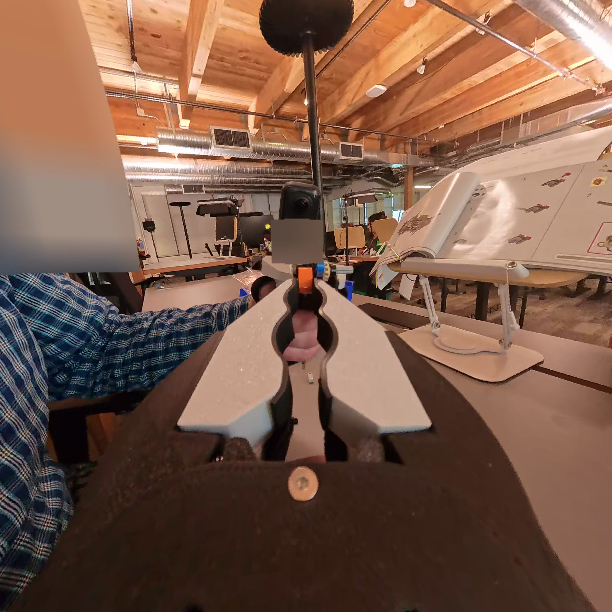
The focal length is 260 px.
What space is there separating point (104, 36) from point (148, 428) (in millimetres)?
4884

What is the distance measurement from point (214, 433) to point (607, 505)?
0.35 meters

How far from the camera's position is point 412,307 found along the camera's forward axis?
0.79 metres

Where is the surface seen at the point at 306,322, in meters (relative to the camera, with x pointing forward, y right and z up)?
(0.255, 0.000, -0.016)

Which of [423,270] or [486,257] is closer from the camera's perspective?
[486,257]

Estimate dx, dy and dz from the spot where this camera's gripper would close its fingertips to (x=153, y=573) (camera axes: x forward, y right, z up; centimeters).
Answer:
(-11.3, -2.4, -5.6)

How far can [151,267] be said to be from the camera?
202.9 centimetres

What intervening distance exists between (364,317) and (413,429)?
0.153 ft

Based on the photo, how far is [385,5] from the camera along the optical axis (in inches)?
110.91

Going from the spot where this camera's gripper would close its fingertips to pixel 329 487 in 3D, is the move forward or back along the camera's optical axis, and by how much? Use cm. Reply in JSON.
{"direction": "back", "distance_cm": 10.3}

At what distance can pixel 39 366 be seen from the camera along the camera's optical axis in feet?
0.89

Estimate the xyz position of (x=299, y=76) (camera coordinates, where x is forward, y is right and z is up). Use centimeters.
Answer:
(345.2, -8.4, 308.3)

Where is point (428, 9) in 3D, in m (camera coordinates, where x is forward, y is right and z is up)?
(2.993, 1.433, 3.454)

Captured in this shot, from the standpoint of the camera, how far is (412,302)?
133.00 inches

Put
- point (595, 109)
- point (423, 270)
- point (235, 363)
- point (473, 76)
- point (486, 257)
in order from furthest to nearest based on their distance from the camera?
point (595, 109) → point (473, 76) → point (423, 270) → point (486, 257) → point (235, 363)

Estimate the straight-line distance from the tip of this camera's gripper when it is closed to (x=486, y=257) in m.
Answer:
0.39

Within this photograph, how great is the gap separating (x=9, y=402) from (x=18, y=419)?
0.02 meters

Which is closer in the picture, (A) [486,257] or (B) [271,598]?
(B) [271,598]

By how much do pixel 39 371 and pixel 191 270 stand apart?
72.03 inches

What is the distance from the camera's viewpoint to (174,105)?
420.5cm

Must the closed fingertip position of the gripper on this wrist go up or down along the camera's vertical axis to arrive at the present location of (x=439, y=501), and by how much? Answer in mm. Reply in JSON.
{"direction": "down", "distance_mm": 51}

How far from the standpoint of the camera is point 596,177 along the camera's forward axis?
359 mm

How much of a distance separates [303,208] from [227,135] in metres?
5.13

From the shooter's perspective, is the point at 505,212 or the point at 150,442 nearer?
the point at 150,442

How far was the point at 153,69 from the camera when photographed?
11.727 ft

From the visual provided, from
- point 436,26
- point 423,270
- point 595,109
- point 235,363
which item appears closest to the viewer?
point 235,363

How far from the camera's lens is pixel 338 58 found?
3.70 metres
